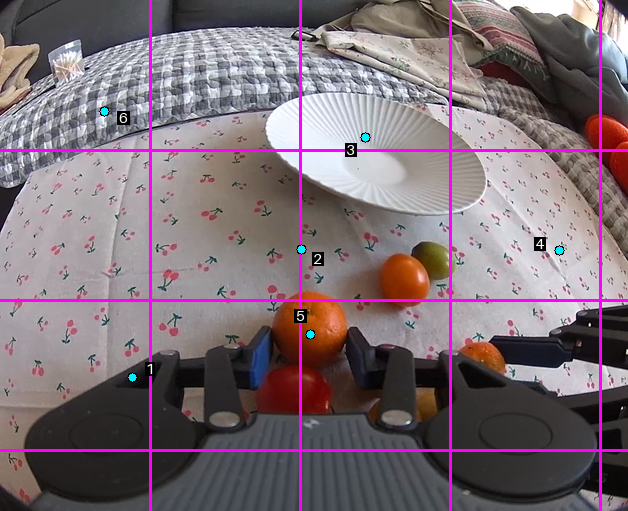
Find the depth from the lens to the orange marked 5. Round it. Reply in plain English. I'd estimate 14 cm.
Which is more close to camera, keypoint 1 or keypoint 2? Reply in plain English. Keypoint 1 is closest.
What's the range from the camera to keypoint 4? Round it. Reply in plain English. Estimated at 24 cm.
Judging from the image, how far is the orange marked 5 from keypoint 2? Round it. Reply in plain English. I'd say 8 cm.
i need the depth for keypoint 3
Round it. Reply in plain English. I'd estimate 30 cm.
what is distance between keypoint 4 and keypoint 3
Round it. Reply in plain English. 26 cm or so.
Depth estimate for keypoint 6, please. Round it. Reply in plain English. The depth is 27 cm.
